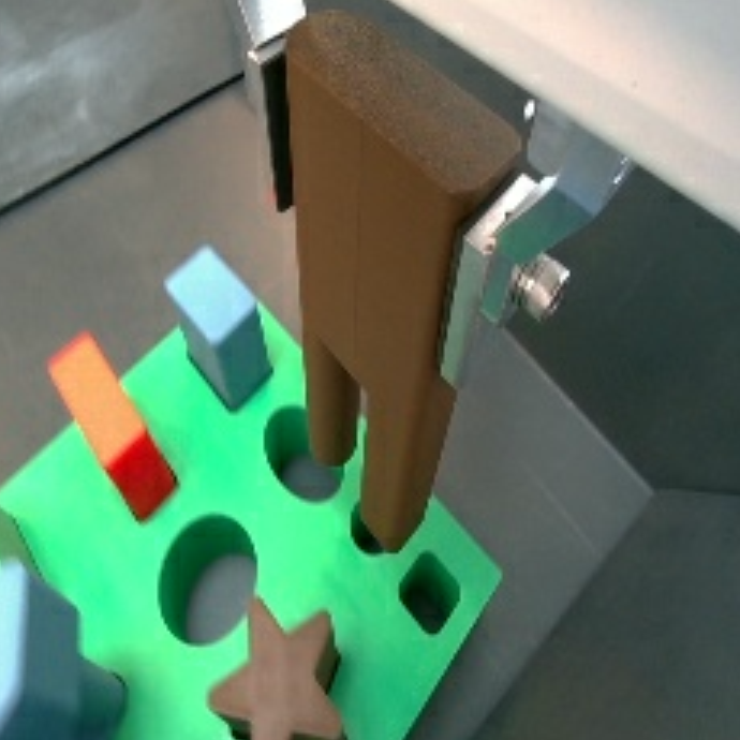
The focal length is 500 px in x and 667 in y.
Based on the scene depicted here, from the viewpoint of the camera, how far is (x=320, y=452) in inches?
9.29

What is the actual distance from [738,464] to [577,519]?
9.2 centimetres

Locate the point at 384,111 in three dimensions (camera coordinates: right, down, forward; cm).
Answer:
(0.3, -4.4, 11.3)

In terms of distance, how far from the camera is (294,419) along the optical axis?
319 millimetres

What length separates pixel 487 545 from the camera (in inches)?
12.81

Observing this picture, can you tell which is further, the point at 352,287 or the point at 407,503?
the point at 407,503

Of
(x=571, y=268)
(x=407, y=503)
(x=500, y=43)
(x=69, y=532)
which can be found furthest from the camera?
(x=571, y=268)

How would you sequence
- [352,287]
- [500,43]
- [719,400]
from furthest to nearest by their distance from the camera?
1. [719,400]
2. [352,287]
3. [500,43]

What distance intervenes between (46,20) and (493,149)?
528 millimetres

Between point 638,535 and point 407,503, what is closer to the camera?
point 407,503

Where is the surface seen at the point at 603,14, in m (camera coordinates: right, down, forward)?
(0.030, -0.034, 0.065)

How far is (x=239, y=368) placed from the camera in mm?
292

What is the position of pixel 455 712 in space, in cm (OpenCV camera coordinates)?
(4.8, 14.4, 28.5)

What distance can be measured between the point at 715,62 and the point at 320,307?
4.96 inches

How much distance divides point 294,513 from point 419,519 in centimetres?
8.8

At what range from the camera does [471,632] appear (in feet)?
0.99

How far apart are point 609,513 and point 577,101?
310mm

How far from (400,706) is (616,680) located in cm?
10.8

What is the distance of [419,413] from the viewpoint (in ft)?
0.51

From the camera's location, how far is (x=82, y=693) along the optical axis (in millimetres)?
203

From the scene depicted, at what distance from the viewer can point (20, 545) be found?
25.9 centimetres

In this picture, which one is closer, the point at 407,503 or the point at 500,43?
the point at 500,43

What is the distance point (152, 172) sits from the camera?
479mm
